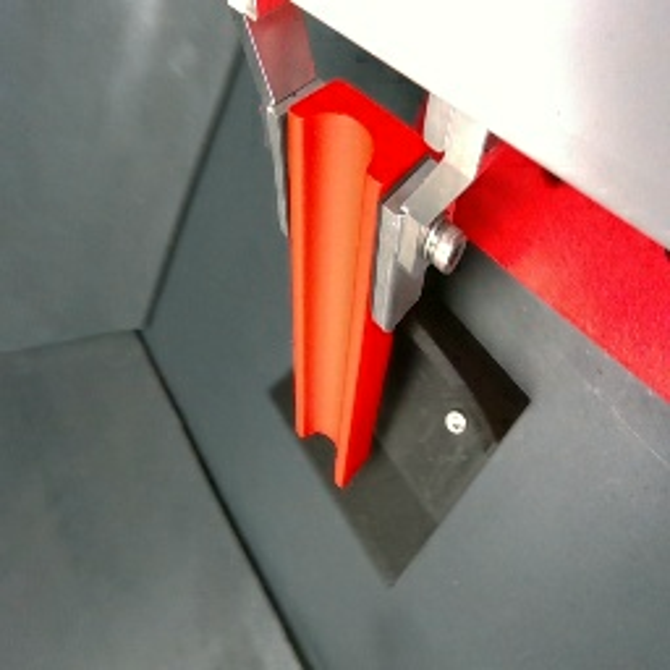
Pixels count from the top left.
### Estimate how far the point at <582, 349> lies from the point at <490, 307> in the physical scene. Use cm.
4.7 cm

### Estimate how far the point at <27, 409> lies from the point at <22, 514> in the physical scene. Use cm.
8.1 cm

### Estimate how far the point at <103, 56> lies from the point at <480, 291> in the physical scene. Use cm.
31.7 cm

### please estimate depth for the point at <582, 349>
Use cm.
20.2 cm

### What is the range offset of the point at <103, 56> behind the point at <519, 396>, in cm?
11.2 cm

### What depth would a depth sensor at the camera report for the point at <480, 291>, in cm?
23.0 cm

